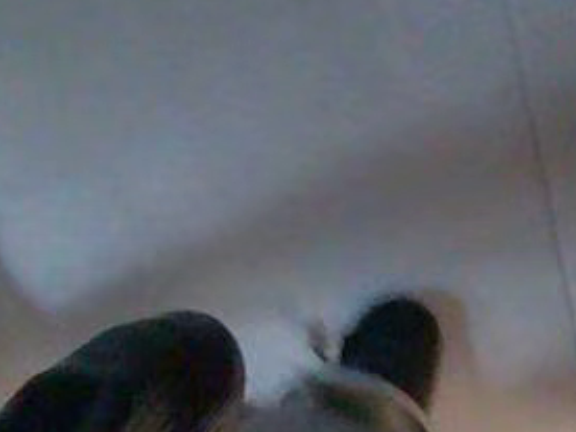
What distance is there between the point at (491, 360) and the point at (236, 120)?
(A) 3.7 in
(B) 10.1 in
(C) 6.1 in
(B) 10.1 in
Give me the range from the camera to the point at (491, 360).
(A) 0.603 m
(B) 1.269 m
(A) 0.603 m
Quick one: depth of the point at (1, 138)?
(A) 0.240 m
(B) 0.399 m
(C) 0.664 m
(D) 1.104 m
(C) 0.664 m
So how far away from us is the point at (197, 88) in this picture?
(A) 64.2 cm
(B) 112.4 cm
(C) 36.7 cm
(A) 64.2 cm
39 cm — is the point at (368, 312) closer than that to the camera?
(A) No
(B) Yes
(A) No
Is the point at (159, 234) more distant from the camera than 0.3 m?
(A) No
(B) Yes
(B) Yes
